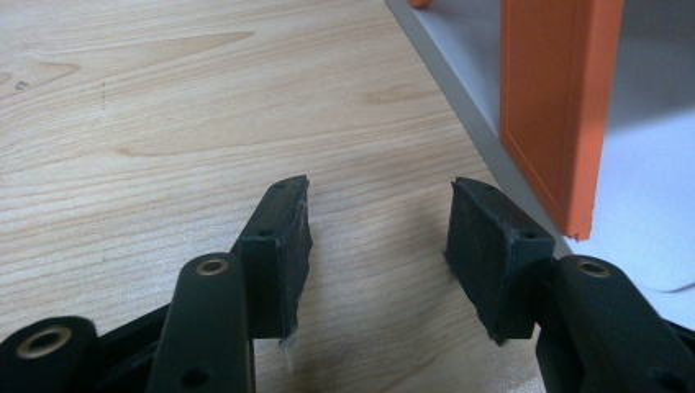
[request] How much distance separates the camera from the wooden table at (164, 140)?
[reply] 5.0 in.
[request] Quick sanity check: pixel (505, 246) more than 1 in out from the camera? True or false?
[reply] True.
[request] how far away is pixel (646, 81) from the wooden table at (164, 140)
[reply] 7.1 in.
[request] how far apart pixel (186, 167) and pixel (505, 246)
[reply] 4.0 in.
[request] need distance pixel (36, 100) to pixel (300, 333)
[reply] 5.4 in.
